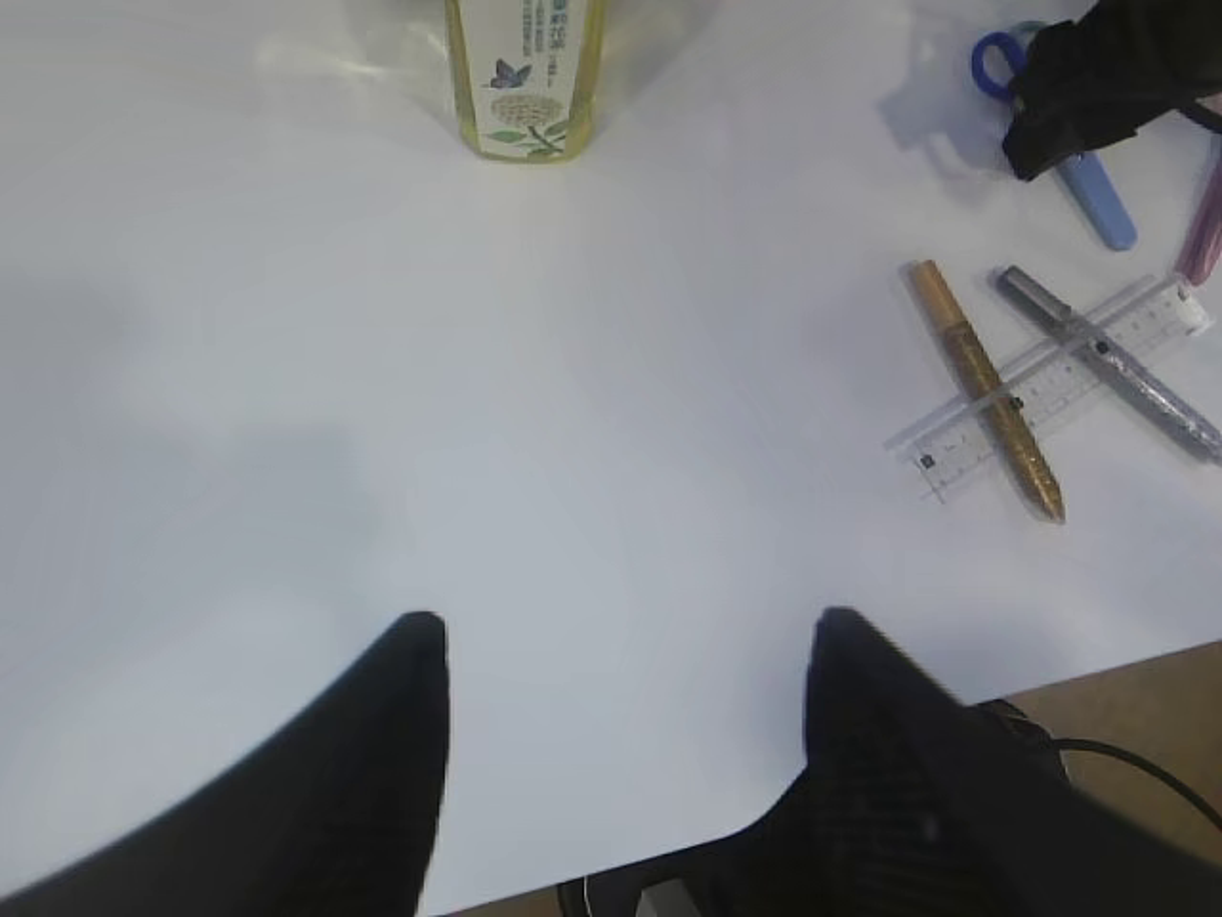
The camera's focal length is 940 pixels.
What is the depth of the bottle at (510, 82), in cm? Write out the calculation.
Real size ~ 5.7 cm
Edges: (453, 82), (596, 82)
Size in pixels = 596 - 453 = 143 px
Distance = focal length * real size / size in pixels = 940 * 5.7 / 143 = 37.5 cm
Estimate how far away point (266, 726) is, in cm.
36.9
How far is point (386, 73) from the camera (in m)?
0.430
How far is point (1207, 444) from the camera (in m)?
0.423
